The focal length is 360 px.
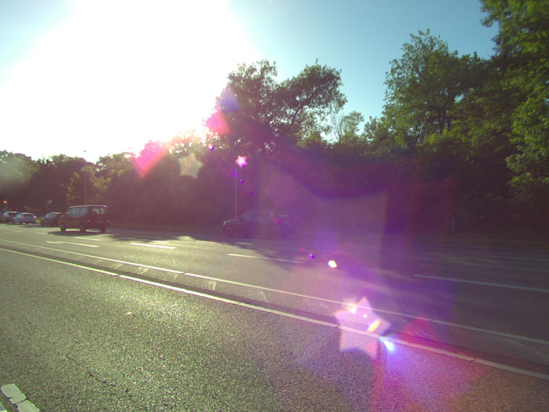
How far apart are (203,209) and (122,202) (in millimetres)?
22106

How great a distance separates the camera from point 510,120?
25366 millimetres

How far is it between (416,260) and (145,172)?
45189 mm

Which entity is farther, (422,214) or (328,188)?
(328,188)

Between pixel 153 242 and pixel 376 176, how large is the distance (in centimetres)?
1555

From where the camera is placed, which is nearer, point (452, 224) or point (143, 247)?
point (143, 247)

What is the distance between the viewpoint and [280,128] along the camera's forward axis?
116 ft

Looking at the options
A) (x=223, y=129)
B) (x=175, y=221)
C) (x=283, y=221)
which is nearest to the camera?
(x=283, y=221)

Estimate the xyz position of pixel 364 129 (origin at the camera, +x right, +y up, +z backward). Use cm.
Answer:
(1270, 1046, -5190)

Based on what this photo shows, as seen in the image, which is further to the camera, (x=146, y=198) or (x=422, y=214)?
(x=146, y=198)

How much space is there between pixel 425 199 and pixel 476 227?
3.26m

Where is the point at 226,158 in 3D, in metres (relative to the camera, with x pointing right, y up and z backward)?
(-5.44, 5.19, -41.18)

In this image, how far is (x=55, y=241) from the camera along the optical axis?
58.0ft

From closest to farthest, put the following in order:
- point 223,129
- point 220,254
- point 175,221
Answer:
point 220,254, point 223,129, point 175,221

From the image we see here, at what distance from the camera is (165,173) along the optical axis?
47473mm

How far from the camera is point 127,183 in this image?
170ft

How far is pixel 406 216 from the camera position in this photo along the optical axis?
23.9 metres

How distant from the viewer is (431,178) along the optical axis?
24628mm

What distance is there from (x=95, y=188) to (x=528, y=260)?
61.1 metres

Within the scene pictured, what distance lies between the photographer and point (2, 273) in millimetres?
8391

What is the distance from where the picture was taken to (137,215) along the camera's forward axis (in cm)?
4446

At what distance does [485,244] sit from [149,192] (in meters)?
39.7

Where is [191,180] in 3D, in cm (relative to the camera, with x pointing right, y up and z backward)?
(-911, 275, -3930)
